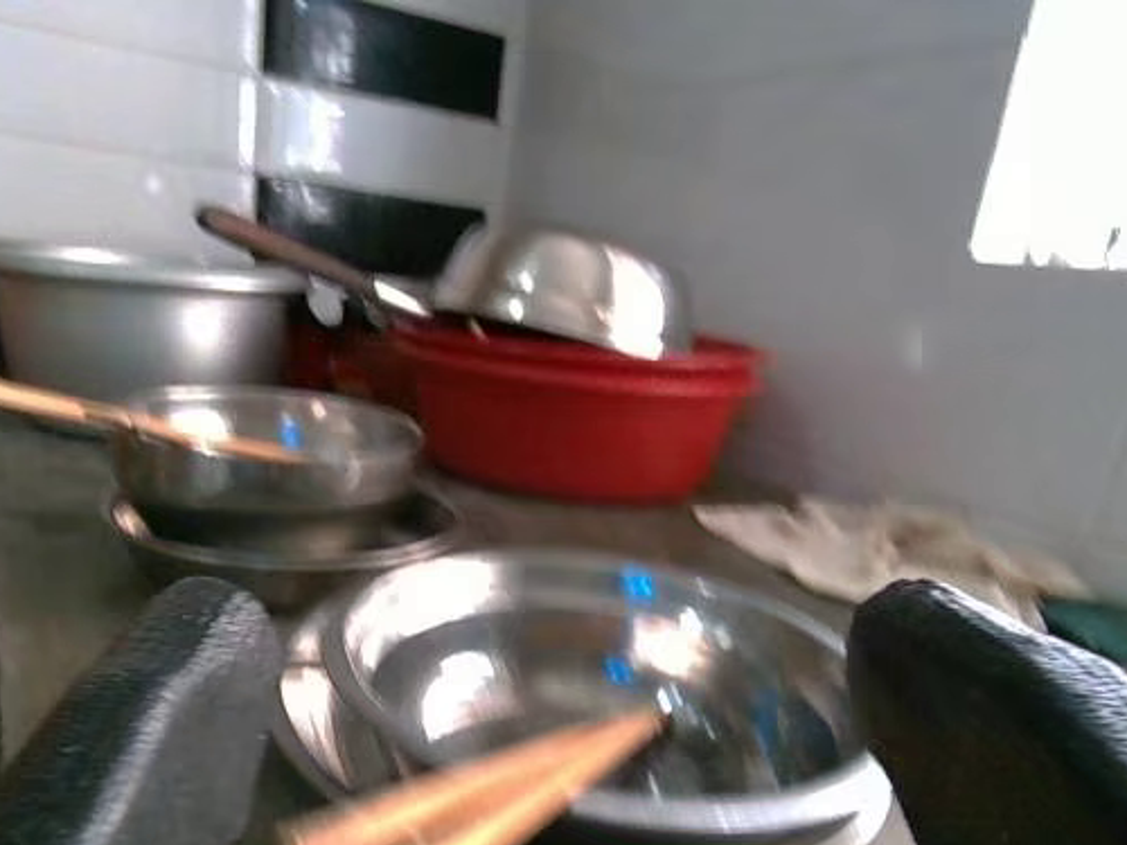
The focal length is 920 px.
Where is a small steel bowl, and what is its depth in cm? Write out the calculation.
Pixel: (591, 291)
Endpoints: (448, 258), (690, 315)
Apparent size = sqrt((690 - 448)^2 + (315 - 258)^2) = 249 px
Physical size: about 17.9 cm
Distance = focal length * physical size / apparent size = 920 * 17.9 / 249 = 66.1 cm
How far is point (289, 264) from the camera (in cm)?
54.9
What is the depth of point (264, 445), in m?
0.472
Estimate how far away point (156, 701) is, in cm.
6.8
